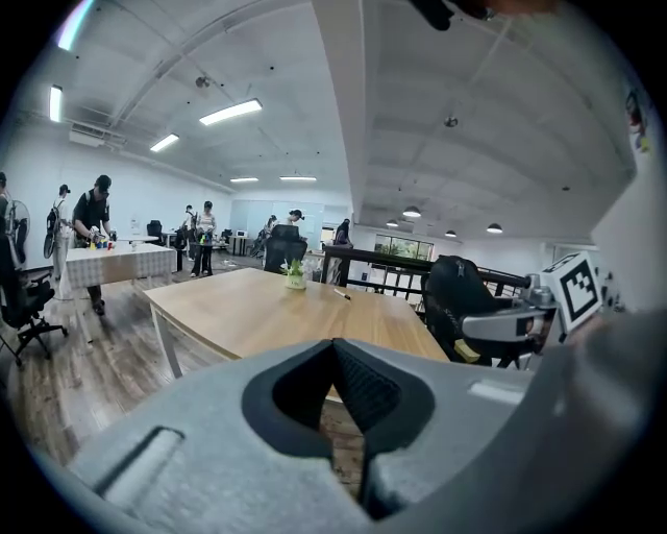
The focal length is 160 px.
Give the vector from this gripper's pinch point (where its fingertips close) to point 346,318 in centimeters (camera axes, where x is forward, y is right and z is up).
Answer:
(51.4, 4.6, -17.5)

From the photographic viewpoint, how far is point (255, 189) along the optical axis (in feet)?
17.18

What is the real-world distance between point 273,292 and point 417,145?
13.263ft

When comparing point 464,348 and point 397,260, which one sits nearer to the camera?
point 464,348

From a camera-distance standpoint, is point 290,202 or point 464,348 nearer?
point 464,348

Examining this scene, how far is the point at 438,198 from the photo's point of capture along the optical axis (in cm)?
464.9

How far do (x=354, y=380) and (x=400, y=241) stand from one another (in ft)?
21.22

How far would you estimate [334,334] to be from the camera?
0.50 m

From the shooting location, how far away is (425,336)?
0.53m

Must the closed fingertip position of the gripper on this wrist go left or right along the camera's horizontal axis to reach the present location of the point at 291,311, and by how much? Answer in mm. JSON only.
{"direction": "left", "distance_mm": 181}

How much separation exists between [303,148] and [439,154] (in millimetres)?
3462

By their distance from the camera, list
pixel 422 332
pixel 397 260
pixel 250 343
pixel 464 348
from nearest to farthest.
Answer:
pixel 250 343 < pixel 422 332 < pixel 464 348 < pixel 397 260

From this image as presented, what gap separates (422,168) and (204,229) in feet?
17.94

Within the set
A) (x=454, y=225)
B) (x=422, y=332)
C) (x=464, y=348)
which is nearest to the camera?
(x=422, y=332)

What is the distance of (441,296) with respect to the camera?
2.926ft

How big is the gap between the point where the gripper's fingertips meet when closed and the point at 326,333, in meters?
0.43

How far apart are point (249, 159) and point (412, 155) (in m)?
4.76

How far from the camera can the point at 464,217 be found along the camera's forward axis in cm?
495.7

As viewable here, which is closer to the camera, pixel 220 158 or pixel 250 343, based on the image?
pixel 250 343

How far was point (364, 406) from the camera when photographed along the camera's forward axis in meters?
0.06

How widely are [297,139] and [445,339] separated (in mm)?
4699

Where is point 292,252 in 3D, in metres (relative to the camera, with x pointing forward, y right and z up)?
(1.807, -0.486, 0.124)

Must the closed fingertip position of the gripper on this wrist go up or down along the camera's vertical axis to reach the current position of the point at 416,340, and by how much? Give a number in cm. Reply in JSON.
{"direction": "down", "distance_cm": 23.0}

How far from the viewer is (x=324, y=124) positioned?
2765 mm

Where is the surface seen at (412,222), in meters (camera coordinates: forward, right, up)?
(5.577, 3.036, 1.576)

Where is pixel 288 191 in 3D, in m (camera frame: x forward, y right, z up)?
(5.271, -1.644, 2.616)

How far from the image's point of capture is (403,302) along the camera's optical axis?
89.6 centimetres
